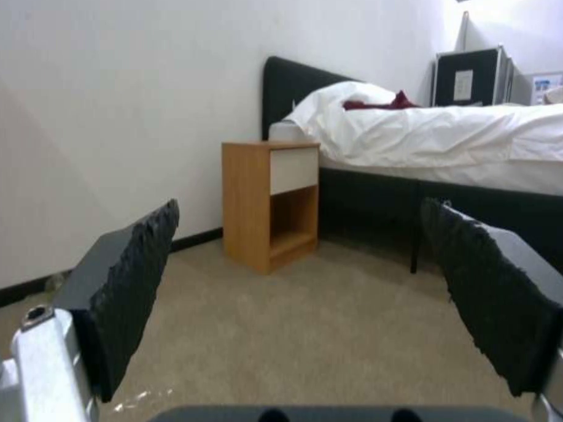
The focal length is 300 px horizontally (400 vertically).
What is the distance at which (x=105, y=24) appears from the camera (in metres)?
1.213

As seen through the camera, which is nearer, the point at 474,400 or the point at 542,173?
the point at 474,400

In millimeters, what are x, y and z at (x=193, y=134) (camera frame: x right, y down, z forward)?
(-462, -303, 1570)

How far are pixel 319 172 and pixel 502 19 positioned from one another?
4834mm

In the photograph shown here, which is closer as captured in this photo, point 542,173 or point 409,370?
point 409,370

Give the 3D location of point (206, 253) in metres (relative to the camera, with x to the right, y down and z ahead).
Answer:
(-0.390, 0.165, 1.555)

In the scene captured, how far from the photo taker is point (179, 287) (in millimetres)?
1211

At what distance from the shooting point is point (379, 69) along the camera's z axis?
3007mm

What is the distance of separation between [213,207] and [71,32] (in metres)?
0.872

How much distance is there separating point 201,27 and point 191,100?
11.07 inches

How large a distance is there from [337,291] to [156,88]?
3.518 ft

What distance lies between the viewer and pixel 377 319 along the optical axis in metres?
1.049

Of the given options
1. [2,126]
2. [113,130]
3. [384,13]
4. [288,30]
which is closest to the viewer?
[2,126]

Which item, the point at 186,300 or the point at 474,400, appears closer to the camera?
the point at 474,400

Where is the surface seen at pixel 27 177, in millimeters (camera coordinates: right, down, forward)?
(-930, -92, 1079)

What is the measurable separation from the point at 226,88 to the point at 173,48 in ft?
1.110

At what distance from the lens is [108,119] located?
126.0 cm

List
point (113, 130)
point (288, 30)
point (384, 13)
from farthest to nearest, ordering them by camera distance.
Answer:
point (384, 13) > point (288, 30) > point (113, 130)

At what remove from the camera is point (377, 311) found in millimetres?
1089

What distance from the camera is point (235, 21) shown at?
167.8 centimetres

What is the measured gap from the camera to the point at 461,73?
3.949m

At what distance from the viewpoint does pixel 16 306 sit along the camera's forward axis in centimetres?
105.0

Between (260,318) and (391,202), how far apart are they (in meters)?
0.752
